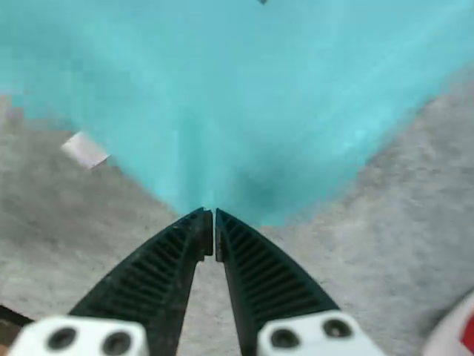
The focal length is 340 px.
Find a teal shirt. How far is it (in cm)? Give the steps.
Pixel: (244, 96)
Edge pixels: (24, 112), (409, 112)
Size in the image = 409 - 24 = 385 px
True size: about 16.1 cm
Distance from the camera = focal length * true size / size in the image = 340 * 16.1 / 385 = 14.2 cm
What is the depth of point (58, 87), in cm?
13.9
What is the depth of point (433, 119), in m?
0.137
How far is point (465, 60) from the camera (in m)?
0.124
